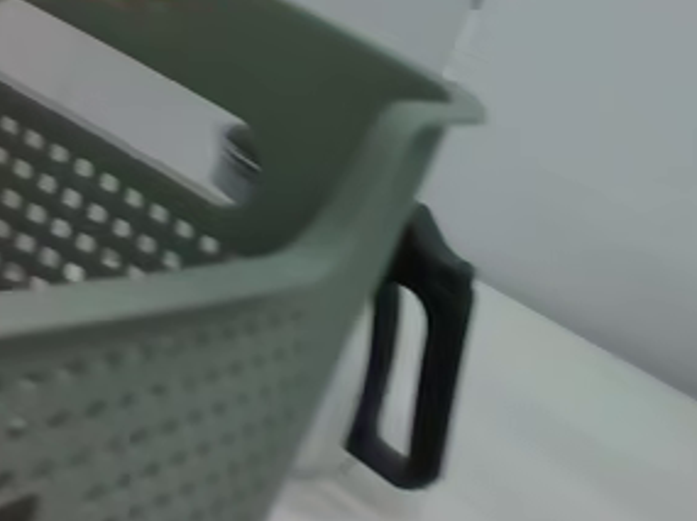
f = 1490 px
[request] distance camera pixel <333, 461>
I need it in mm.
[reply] 618
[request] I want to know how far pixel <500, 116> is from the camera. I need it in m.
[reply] 0.997
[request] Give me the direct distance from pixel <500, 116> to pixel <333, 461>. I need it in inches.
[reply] 17.0
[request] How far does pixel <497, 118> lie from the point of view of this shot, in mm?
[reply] 998
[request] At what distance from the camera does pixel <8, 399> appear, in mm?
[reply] 251
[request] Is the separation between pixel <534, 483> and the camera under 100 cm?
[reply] yes
